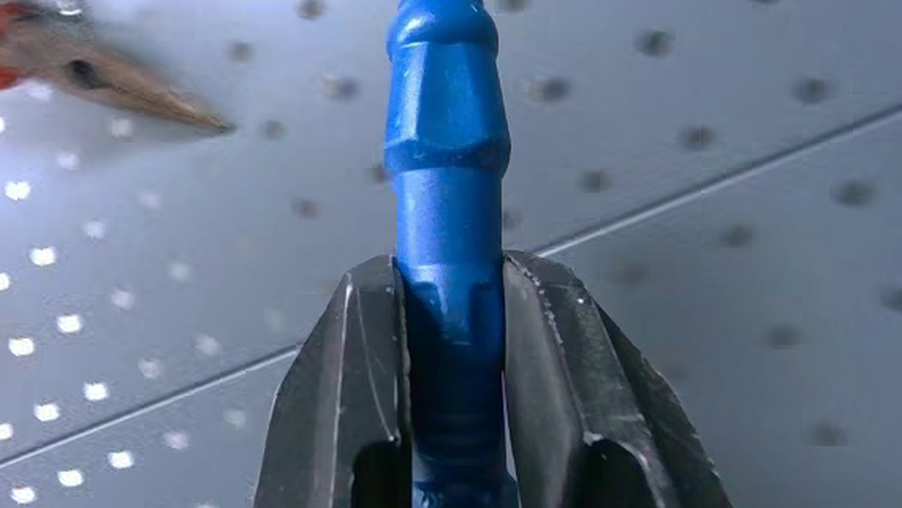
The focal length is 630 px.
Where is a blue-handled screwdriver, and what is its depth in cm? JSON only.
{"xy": [445, 236], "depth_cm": 8.8}
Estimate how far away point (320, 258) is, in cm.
16.7
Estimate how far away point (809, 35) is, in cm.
13.6
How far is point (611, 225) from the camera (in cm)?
15.0
